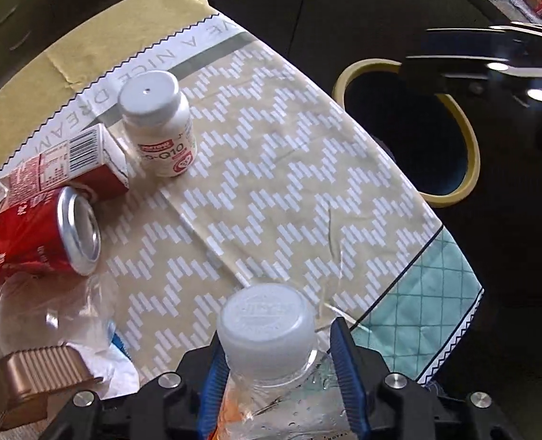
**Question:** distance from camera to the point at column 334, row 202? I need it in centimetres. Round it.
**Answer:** Close to 24 cm.

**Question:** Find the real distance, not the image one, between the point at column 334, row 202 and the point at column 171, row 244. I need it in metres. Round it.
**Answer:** 0.13 m or so.

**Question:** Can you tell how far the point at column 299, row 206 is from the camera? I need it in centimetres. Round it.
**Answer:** 23 cm, roughly.

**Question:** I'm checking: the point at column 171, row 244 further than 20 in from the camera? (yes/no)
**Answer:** no

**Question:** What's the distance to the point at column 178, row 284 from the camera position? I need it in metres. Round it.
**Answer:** That's 0.20 m.

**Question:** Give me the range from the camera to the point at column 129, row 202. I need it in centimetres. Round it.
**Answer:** 21 cm from the camera.

